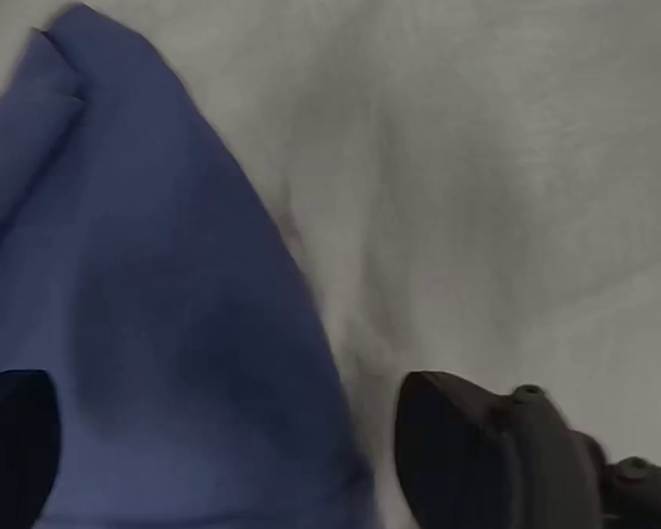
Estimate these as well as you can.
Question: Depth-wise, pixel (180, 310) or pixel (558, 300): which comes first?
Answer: I'd say pixel (558, 300).

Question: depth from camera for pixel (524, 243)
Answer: It's roughly 13.8cm from the lens.

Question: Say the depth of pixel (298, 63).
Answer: Around 15.1cm.

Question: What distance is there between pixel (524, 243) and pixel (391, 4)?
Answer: Estimated: 10.7cm.

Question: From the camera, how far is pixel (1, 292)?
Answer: 16.3cm, roughly.

